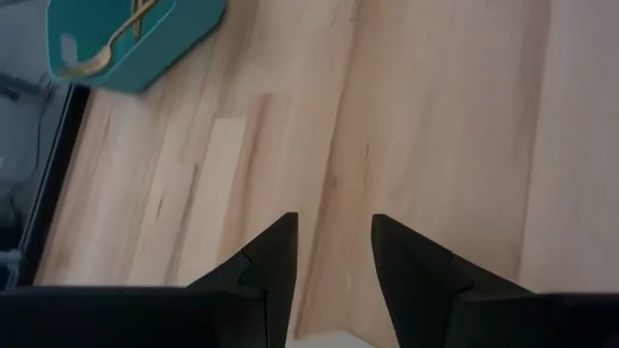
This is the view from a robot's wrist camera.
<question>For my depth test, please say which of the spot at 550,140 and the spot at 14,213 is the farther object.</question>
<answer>The spot at 14,213.</answer>
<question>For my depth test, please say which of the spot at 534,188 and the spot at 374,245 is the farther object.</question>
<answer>The spot at 534,188.</answer>
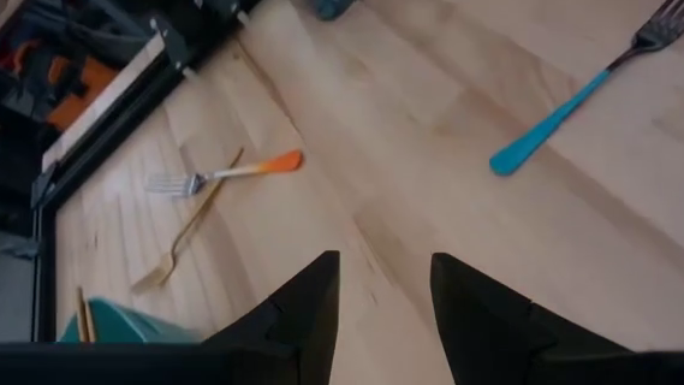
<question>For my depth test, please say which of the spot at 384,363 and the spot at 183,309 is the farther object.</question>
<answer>The spot at 183,309.</answer>
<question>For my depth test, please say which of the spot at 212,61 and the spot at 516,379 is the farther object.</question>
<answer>The spot at 212,61.</answer>
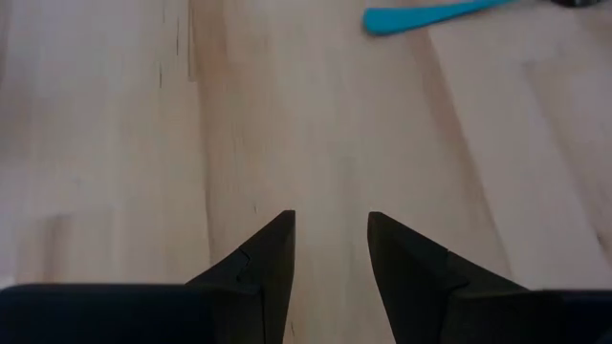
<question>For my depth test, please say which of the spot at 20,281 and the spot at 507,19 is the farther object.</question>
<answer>The spot at 507,19.</answer>
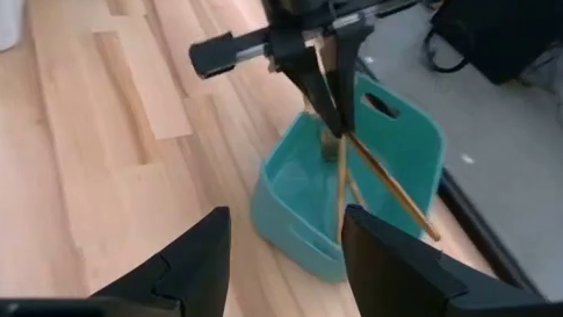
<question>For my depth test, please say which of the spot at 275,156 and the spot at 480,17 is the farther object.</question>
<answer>The spot at 480,17.</answer>
